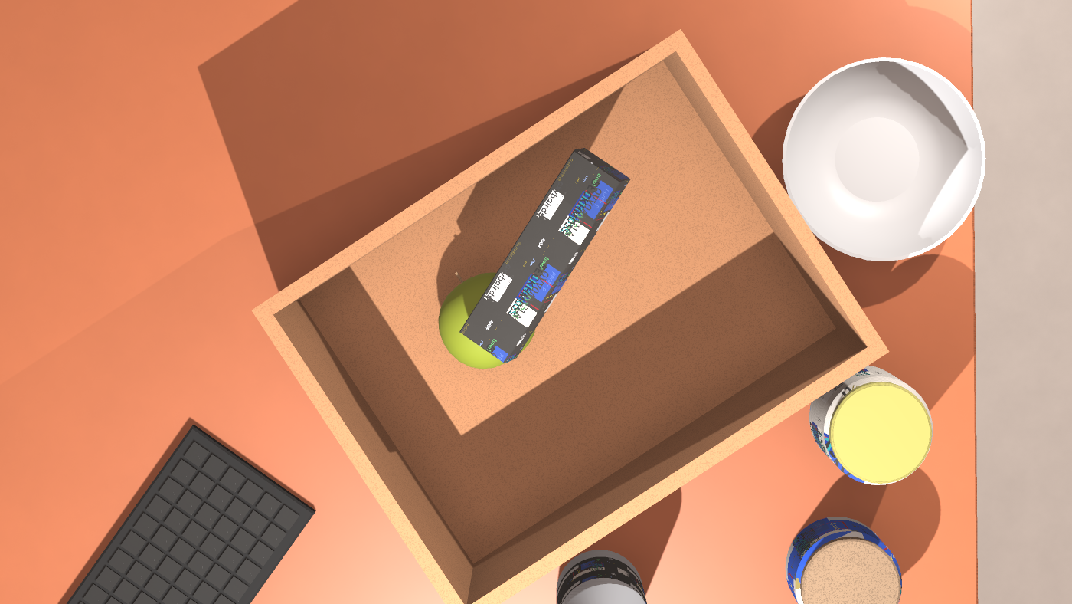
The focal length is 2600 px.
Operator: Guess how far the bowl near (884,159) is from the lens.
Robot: Approximately 2.24 metres.
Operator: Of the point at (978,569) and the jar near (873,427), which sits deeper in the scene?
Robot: The point at (978,569).
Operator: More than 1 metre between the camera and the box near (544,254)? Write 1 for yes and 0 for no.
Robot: 1
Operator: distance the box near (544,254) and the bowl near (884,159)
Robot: Approximately 0.33 metres.
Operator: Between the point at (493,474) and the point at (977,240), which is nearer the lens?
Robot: The point at (493,474).
